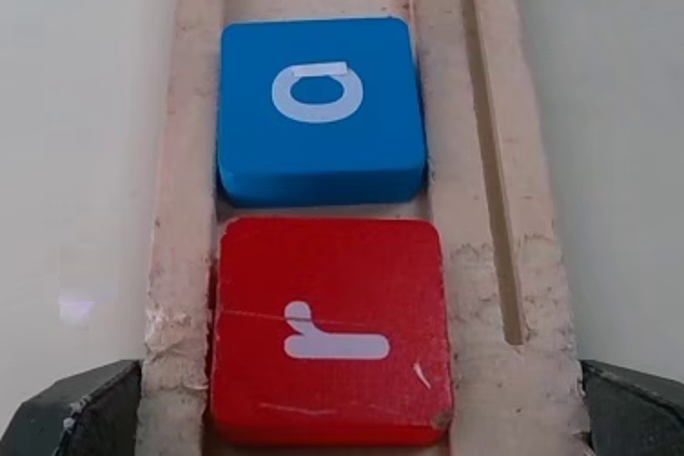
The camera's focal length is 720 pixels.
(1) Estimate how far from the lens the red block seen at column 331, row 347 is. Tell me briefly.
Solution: Maybe 0.094 m.
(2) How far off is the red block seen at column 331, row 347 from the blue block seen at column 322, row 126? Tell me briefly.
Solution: About 0.037 m, straight-line.
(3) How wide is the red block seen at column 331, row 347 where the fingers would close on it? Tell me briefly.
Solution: Close to 0.030 m.
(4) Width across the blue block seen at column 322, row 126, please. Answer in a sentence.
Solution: My estimate is 0.031 m.
